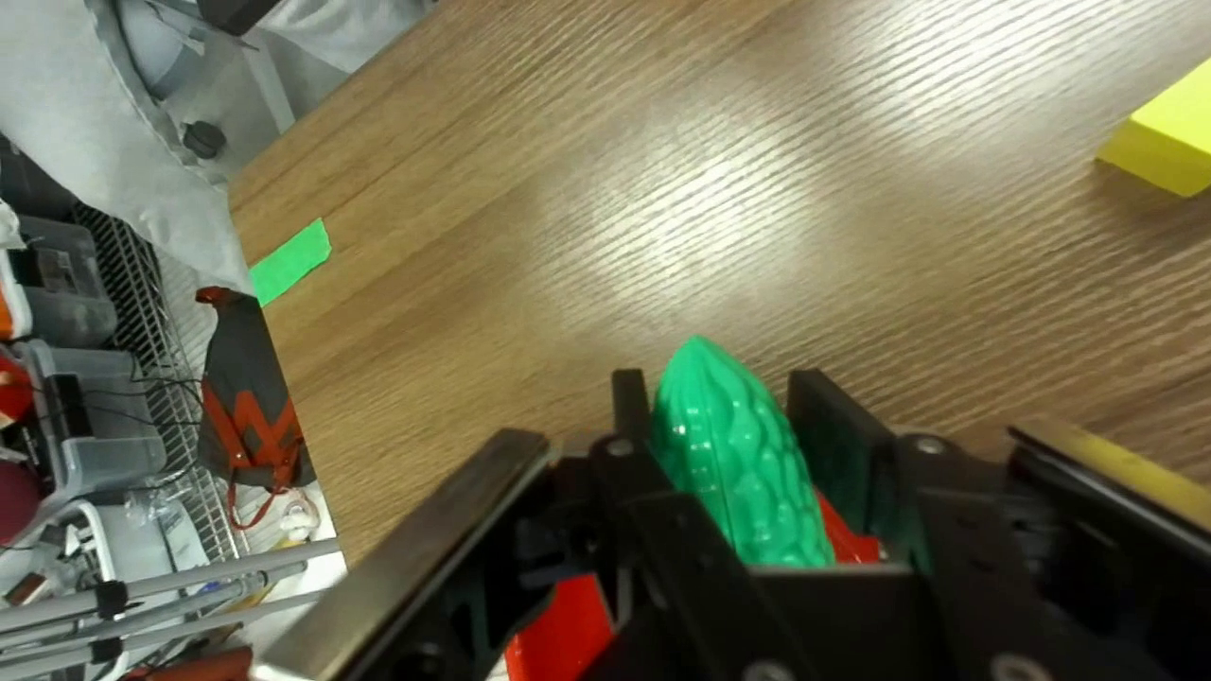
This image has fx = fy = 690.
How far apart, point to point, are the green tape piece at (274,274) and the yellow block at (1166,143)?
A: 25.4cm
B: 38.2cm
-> B
